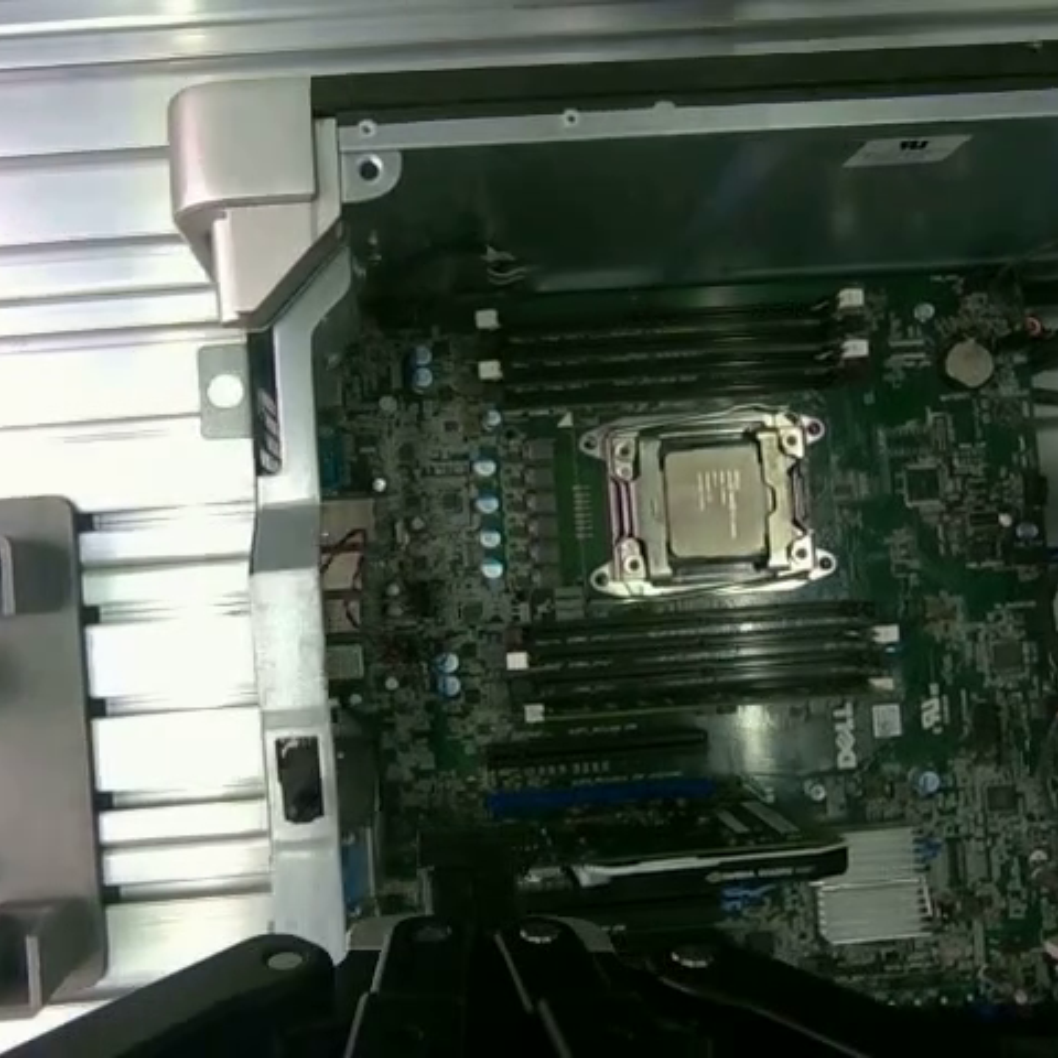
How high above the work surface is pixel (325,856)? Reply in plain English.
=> Its height is 16.6 cm.
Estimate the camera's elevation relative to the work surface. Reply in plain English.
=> The camera is at 37.1 cm.
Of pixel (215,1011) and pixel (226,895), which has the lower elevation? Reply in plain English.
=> It's pixel (226,895).
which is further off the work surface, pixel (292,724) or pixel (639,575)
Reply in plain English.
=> It's pixel (292,724).
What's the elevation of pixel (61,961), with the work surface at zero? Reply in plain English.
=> Its height is 2.9 cm.
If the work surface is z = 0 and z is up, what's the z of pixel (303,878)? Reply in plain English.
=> It's 16.6 cm up.
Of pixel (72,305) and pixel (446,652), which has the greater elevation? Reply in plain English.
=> Pixel (446,652) is higher.
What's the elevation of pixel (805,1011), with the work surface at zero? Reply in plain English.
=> It's 27.5 cm up.
